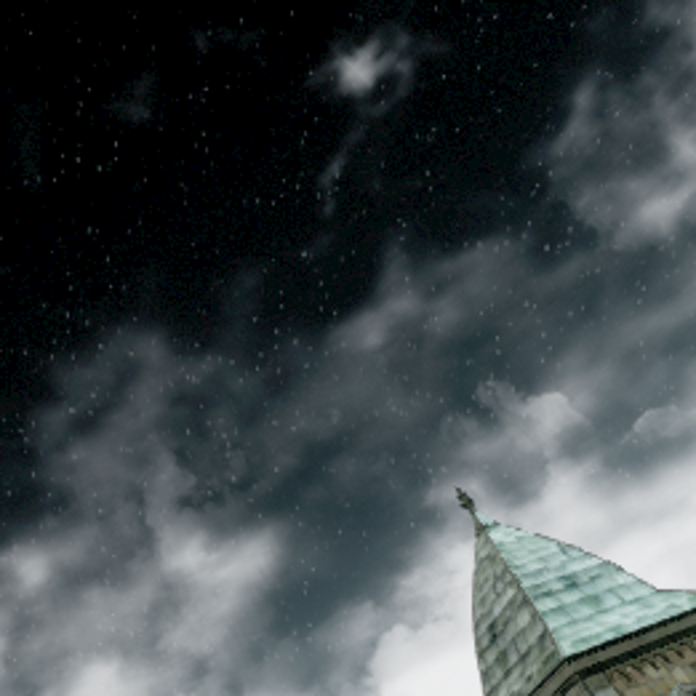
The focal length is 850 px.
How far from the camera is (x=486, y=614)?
2600 cm

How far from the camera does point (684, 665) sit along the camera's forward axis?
2322cm

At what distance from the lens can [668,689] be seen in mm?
22517

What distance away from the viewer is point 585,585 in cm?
2500

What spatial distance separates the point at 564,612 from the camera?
23862 millimetres

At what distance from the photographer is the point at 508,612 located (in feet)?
81.8

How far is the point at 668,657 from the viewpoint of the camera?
23.2 m

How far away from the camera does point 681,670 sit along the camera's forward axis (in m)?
23.1
